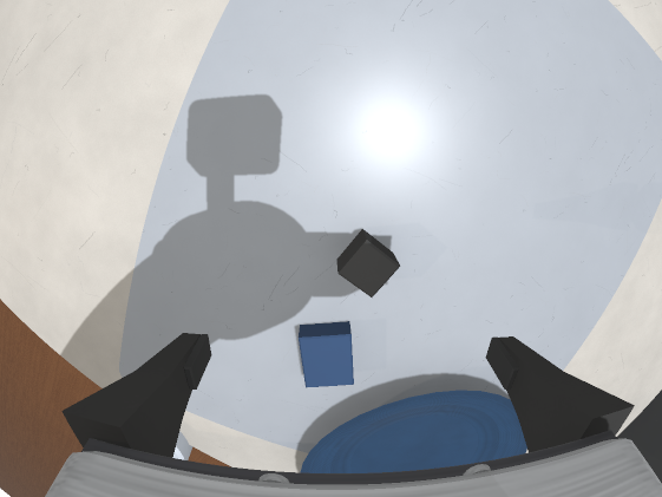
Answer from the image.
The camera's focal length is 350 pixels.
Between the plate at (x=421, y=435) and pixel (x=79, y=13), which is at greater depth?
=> The plate at (x=421, y=435)
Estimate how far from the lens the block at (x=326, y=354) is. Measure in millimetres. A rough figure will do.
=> Approx. 214 mm
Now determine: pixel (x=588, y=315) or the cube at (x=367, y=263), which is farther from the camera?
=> Pixel (x=588, y=315)
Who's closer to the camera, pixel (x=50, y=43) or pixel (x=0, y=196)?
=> Pixel (x=50, y=43)
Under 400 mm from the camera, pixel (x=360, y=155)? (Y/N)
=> Y
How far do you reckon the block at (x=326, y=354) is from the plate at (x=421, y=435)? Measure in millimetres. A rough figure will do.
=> Approx. 132 mm
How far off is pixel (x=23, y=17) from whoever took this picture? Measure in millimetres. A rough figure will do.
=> Approx. 145 mm
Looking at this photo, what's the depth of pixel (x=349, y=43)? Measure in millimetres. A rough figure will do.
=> Approx. 171 mm
